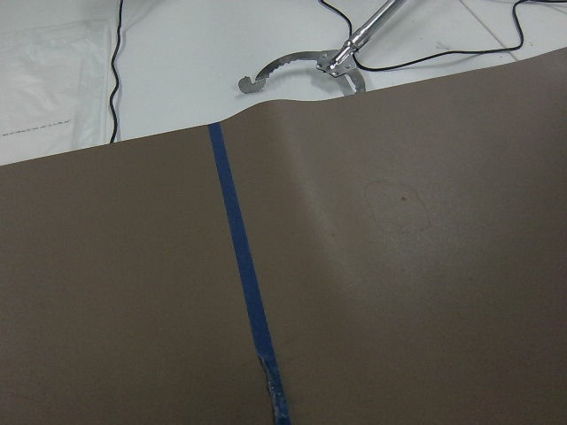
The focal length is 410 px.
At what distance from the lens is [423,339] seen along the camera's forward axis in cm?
24.2

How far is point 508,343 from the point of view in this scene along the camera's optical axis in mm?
239

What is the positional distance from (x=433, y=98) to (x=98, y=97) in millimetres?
415

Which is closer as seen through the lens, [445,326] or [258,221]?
[445,326]

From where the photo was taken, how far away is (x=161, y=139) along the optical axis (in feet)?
1.121

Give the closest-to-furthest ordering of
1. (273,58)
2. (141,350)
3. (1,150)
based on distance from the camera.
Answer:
(141,350) < (1,150) < (273,58)

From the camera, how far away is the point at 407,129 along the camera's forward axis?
1.106 feet

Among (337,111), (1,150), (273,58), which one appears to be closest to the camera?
(337,111)

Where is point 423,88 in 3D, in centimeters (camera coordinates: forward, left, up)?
(36.5, -12.4, 11.2)

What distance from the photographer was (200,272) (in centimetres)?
27.3

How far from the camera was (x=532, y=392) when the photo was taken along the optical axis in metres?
0.224

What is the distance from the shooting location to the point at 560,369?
0.753 feet

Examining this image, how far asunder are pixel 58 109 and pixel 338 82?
36.1cm

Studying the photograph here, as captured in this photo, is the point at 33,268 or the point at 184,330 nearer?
the point at 184,330

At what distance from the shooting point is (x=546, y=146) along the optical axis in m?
0.321

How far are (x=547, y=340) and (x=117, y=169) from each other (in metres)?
0.317

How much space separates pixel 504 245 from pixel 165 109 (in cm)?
41.7

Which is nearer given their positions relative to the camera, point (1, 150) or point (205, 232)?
point (205, 232)

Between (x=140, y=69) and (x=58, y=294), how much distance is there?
39.5cm

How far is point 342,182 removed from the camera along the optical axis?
309 mm

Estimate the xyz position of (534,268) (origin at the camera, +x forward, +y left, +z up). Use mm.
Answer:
(264, -161, -35)

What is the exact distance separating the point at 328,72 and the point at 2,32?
20.03 inches

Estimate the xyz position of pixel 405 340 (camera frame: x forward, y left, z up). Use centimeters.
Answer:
(24.2, -7.1, -7.4)
